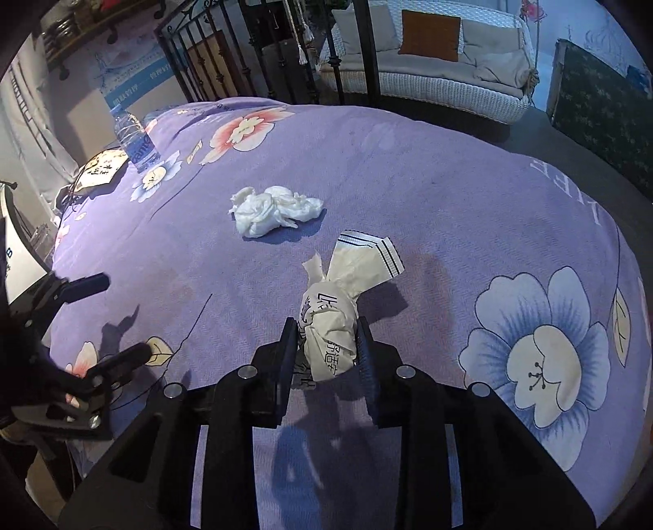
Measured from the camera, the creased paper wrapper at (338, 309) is 11.2 cm away.
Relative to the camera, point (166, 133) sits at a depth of 46.5 cm.
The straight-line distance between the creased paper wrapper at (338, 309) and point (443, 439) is 7.4 cm.
